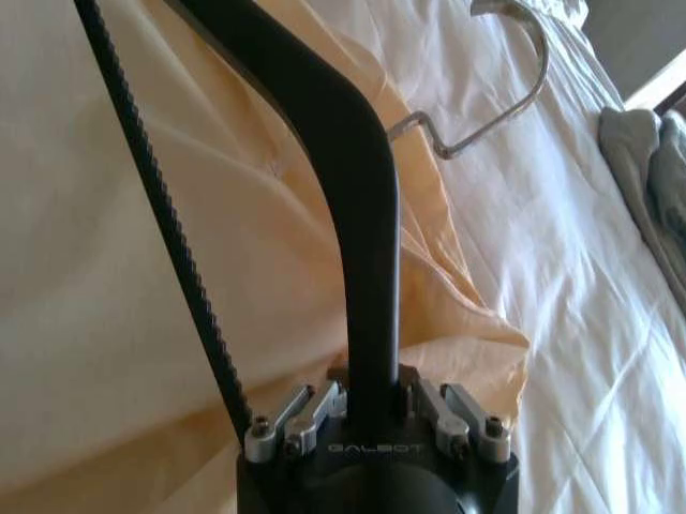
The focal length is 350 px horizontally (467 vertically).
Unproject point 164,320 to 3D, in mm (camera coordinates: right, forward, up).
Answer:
(-117, 220, -27)

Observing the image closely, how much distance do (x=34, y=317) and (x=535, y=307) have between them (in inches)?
18.53

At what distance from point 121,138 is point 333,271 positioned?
17.4 centimetres

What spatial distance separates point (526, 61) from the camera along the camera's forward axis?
700mm

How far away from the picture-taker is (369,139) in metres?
0.17

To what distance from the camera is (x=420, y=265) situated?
0.32 m

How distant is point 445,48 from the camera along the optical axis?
1.762 ft

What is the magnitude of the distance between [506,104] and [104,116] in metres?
0.57

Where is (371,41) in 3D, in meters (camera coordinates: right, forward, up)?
(0.030, 0.444, 0.214)

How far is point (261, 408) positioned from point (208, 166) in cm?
14.8

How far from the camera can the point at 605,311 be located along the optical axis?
518 mm

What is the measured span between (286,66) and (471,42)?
53.0 cm

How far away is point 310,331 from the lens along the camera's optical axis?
0.853 feet

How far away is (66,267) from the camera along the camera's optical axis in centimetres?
20.7

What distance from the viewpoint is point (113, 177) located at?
23.9 centimetres

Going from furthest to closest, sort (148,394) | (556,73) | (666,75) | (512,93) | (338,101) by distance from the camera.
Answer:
(666,75), (556,73), (512,93), (148,394), (338,101)

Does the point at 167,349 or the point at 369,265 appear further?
the point at 167,349

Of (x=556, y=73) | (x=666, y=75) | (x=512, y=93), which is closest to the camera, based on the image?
(x=512, y=93)

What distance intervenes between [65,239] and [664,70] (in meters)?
3.18

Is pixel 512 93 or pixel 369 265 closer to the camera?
pixel 369 265

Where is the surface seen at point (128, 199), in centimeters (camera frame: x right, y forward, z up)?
(-15.2, 23.8, 3.3)

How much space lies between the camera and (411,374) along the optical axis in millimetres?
177

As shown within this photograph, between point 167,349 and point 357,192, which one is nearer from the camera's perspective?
point 357,192
